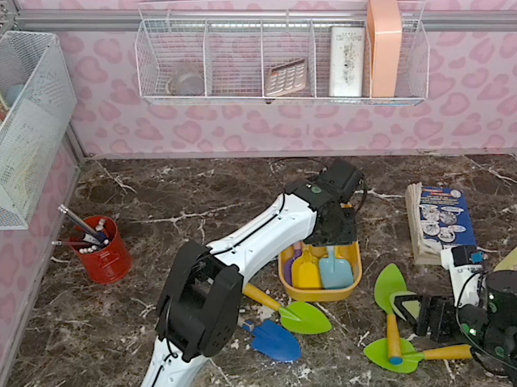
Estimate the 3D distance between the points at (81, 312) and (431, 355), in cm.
69.0
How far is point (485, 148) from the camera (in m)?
1.275
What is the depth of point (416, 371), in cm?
87.4
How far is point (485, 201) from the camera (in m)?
1.137
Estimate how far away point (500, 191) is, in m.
1.158
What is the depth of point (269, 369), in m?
0.884
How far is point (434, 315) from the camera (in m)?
0.706
